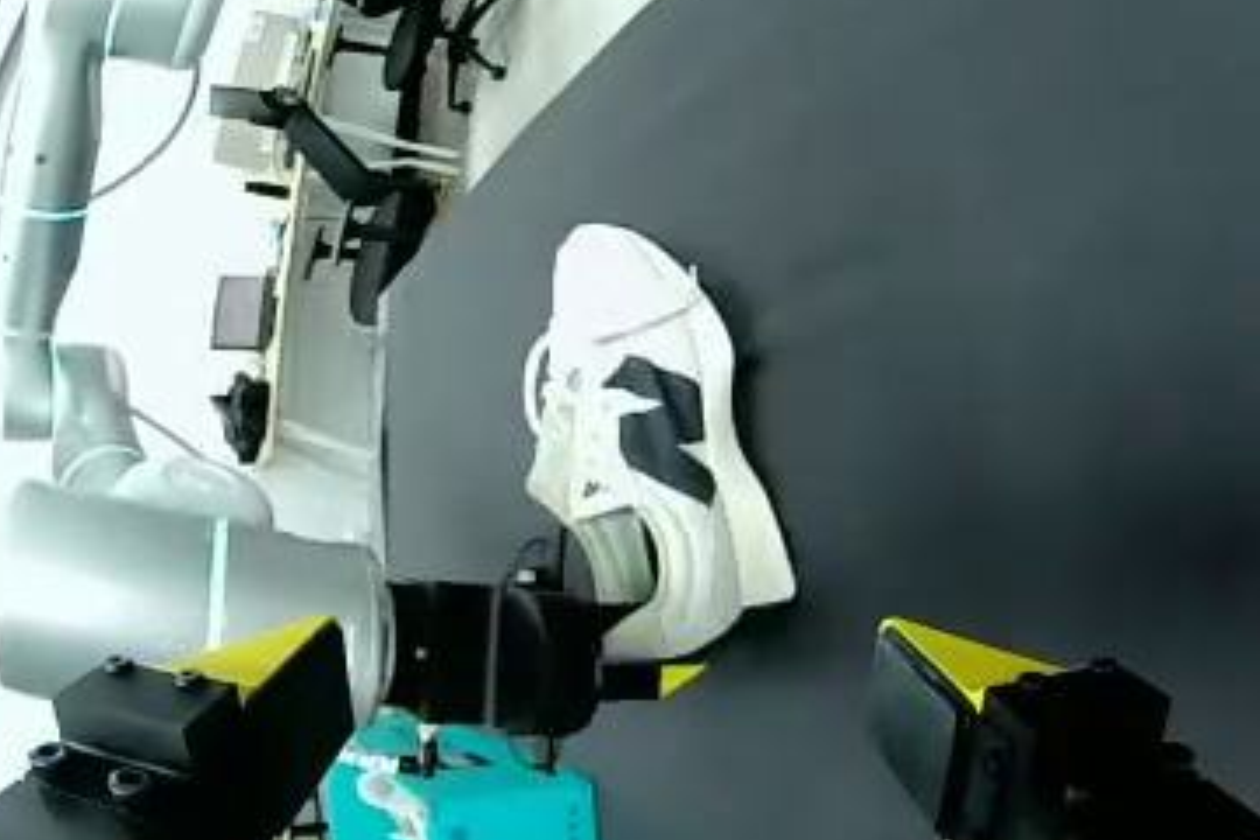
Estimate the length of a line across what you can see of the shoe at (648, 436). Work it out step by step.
Actual span ≈ 12.9 cm
Opposite edges: (534, 467), (733, 413)
Span in the image = √((733 − 534)² + (467 − 413)²) = 206 px
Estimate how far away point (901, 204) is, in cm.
39.3
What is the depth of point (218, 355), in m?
3.08
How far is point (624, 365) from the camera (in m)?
0.45
